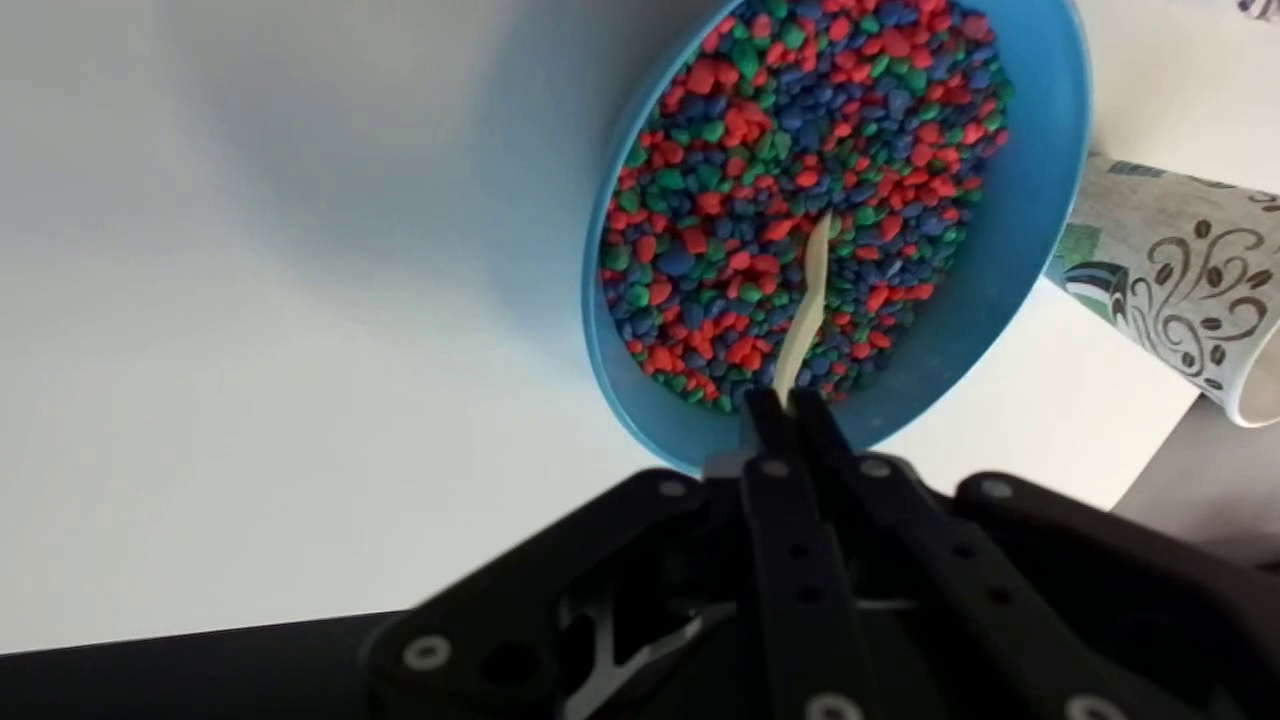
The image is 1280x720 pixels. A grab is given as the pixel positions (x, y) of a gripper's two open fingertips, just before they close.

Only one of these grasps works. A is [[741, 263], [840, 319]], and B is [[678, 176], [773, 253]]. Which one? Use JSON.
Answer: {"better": "A", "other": "misses"}

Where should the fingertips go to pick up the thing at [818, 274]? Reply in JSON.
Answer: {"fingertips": [[777, 249], [833, 300]]}

